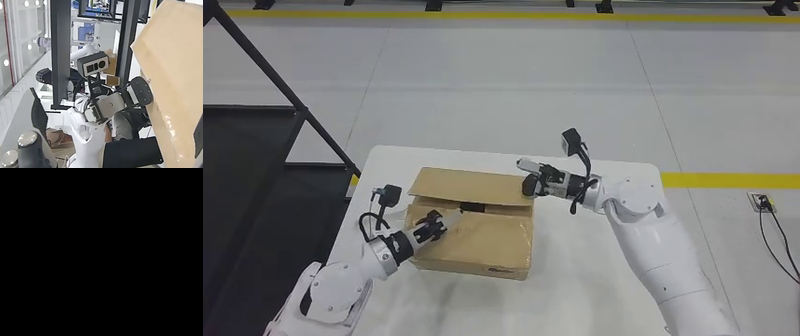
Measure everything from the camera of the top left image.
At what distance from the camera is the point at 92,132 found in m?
0.504

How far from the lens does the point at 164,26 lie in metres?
0.266

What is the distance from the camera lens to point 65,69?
3.151 feet

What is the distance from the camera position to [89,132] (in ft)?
1.651

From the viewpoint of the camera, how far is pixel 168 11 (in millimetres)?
263

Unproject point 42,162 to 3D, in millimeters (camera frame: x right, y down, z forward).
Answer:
(-23, 31, 77)

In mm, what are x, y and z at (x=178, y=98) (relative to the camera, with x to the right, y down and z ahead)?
(78, 16, 177)

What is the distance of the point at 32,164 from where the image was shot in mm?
76

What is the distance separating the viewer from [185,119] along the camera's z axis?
153mm

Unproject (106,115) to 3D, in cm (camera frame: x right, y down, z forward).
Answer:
(0.9, 6.4, 37.1)

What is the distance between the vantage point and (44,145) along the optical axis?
0.085 meters

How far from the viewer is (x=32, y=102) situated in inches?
4.11
